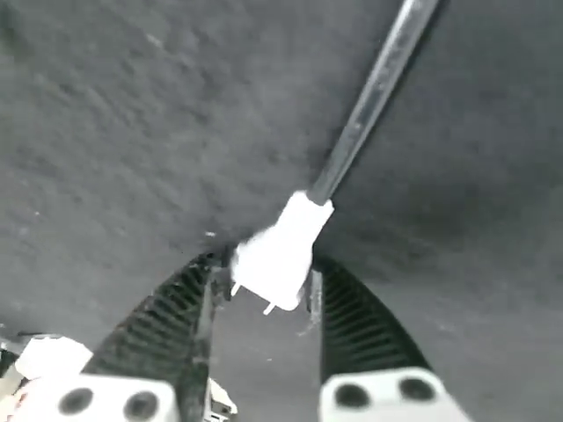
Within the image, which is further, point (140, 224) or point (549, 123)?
point (140, 224)

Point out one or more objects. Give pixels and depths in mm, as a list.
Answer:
- white two-prong plug [280, 251]: 109 mm

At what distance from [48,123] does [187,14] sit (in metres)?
0.054

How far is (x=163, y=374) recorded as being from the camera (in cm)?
8.2

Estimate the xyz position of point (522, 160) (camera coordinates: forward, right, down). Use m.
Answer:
(0.076, 0.045, -0.010)

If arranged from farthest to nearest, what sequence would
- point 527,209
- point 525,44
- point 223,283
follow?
1. point 223,283
2. point 527,209
3. point 525,44

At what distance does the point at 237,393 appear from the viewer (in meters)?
0.238

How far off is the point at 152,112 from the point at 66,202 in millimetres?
57

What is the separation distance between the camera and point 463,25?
0.201 feet

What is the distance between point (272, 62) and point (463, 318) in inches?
3.69

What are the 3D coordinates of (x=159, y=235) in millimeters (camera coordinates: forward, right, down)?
(128, -42, 8)

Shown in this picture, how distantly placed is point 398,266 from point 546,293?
0.124 ft

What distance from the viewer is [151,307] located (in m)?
0.100

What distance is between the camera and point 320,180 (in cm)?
9.2

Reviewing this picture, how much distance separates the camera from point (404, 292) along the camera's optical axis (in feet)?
0.385

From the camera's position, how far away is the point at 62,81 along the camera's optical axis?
90 millimetres

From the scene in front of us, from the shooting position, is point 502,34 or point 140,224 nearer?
point 502,34

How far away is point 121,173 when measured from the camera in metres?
0.110
